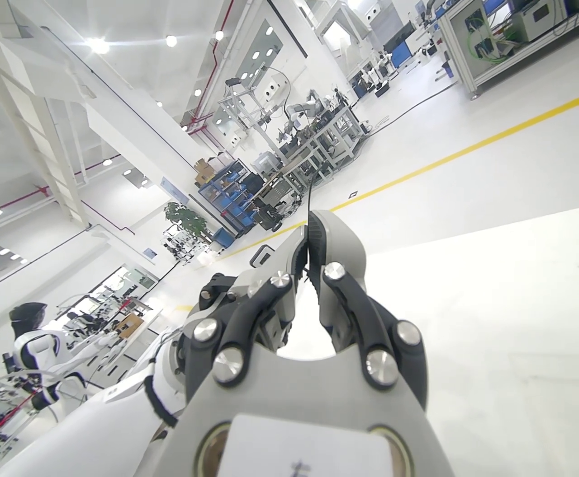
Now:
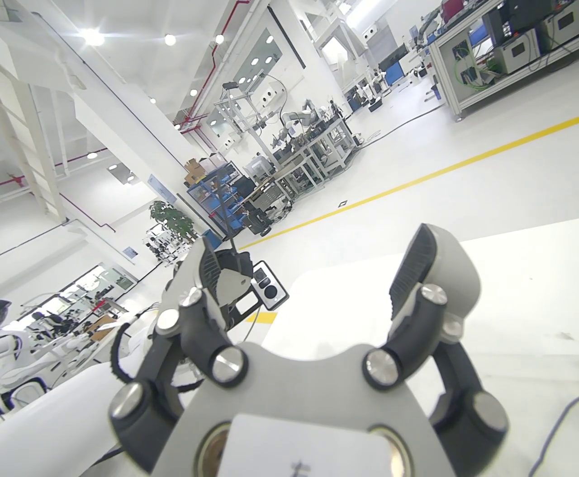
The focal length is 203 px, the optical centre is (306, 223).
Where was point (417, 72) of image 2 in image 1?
[425, 50]
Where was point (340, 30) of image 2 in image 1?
[342, 13]
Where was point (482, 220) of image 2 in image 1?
[505, 203]
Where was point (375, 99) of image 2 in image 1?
[382, 83]
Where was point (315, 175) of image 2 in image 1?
[324, 167]
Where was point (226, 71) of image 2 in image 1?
[228, 68]
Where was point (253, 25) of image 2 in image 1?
[252, 17]
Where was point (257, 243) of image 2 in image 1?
[269, 238]
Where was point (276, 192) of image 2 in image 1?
[284, 187]
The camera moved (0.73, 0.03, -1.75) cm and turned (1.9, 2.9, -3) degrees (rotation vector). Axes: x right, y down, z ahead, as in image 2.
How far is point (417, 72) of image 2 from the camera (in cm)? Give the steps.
In image 1: (425, 50)
Lens distortion: small
With the camera's turn undone = (425, 50) rotated by (-1.9, -2.9, 3) degrees = (417, 72)
Parallax in x = 417 − 417 = 0 px, too small to triangulate
Depth ≈ 504.1 cm
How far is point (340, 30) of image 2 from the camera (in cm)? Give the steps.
In image 1: (342, 13)
Lens distortion: small
With the camera's turn undone = (342, 13) rotated by (-1.9, -2.9, 3) degrees = (341, 30)
Parallax in x = 341 − 340 = 1 px, too small to triangulate
Depth ≈ 511.7 cm
